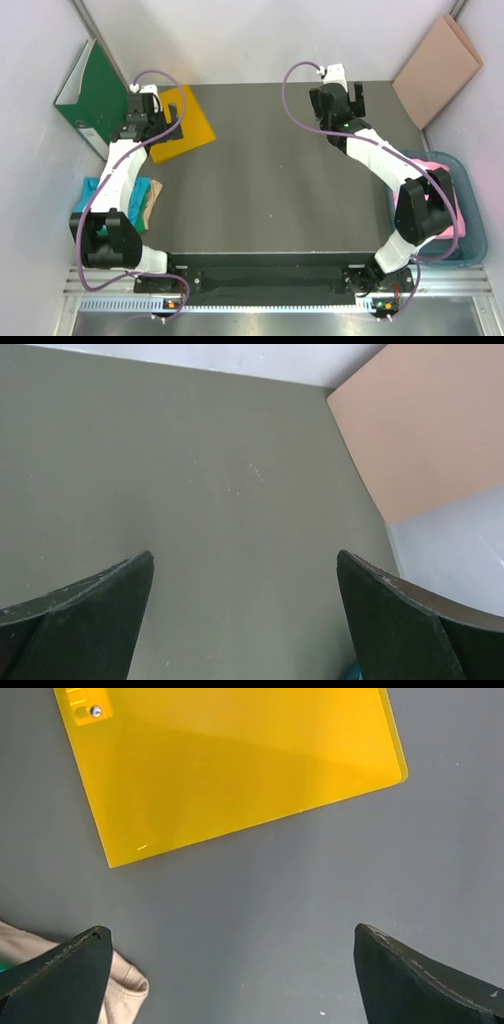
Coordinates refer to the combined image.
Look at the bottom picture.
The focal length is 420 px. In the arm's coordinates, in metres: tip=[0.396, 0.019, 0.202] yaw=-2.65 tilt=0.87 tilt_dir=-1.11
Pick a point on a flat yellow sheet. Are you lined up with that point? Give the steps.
Flat yellow sheet: at (223, 731)
Where the gripper would land if lowered vertically: (224, 904)
Error right in the image ≈ -0.001 m
Error up in the image ≈ 0.133 m
Image right, in the arm's axes = (cos(yaw), sin(yaw)) = (cos(-2.65), sin(-2.65)) = (-0.882, -0.472)
Image up, in the arm's axes = (-sin(yaw), cos(yaw)) = (0.472, -0.882)
Move = error right × image right + error up × image up = -0.001 × (-0.882, -0.472) + 0.133 × (0.472, -0.882) = (0.064, -0.117) m
Goal = tip + move = (0.396, 0.019) + (0.064, -0.117) = (0.460, -0.098) m
Distance to move = √(0.064² + (-0.117)²) = 0.133 m
Lined up (within 0.02 m)? 0.133 ≥ 0.02, so no
